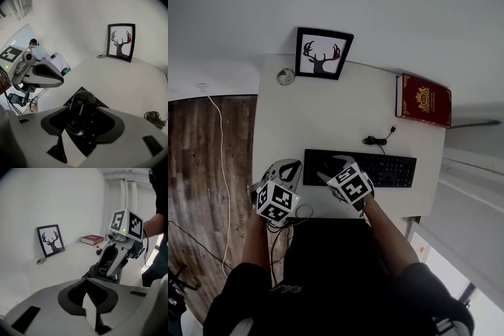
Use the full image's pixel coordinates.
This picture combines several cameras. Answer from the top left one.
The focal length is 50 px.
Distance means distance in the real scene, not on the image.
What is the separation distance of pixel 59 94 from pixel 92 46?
0.464 meters

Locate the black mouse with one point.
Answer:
[80, 111]

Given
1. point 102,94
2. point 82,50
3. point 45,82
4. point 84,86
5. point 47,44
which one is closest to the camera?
point 45,82

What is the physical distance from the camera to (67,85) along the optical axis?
231mm

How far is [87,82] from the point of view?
20.3 centimetres

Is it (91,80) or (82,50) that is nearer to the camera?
(91,80)

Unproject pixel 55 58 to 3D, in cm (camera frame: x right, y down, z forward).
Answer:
(-79.8, -70.0, 117.2)

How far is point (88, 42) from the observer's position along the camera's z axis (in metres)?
0.370

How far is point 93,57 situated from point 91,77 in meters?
0.192

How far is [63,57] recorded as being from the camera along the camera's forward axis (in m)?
1.249

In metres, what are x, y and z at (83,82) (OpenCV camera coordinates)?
(-0.003, -0.006, 0.211)

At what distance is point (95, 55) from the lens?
1.120ft

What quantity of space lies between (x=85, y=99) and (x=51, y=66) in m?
0.138

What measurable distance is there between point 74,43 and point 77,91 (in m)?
0.622

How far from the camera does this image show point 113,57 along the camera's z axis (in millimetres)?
255

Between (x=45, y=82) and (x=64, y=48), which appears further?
(x=64, y=48)

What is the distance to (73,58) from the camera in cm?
86.6

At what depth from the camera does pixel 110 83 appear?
0.167 m
